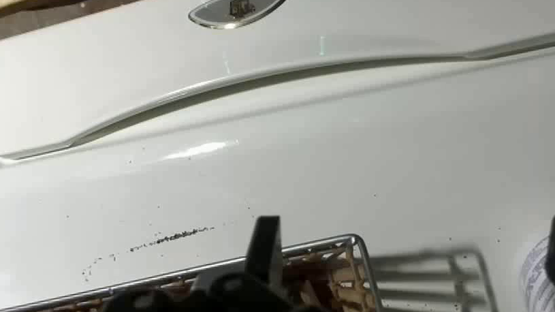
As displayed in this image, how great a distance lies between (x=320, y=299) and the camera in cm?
37.9

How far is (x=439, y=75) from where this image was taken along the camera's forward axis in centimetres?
35.4

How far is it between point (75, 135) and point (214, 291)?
363mm

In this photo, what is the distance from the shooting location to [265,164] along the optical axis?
39.4 centimetres

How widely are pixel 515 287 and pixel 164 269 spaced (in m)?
0.28

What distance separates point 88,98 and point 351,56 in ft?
0.75

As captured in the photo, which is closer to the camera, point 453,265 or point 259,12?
point 453,265

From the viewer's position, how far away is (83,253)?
0.45 metres

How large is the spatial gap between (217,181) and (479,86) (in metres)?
0.21

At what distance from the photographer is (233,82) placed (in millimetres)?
402

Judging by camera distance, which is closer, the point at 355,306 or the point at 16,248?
the point at 355,306

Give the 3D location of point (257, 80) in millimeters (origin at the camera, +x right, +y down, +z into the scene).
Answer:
(-16, -59, 401)

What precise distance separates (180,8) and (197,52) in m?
0.05

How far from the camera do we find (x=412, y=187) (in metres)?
0.36

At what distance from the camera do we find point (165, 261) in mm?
431

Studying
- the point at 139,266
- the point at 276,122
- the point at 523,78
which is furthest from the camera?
the point at 139,266

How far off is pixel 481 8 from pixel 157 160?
0.28 metres

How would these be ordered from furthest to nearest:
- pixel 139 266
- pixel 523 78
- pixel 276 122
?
1. pixel 139 266
2. pixel 276 122
3. pixel 523 78

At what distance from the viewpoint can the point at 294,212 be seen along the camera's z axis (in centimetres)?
39.4

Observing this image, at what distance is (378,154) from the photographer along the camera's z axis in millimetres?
368

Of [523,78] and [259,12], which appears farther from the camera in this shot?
[259,12]

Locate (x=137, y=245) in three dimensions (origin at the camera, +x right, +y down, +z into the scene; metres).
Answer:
(-0.118, 0.077, 0.435)

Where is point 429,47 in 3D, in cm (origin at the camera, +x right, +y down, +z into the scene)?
(11.0, -7.9, 35.6)
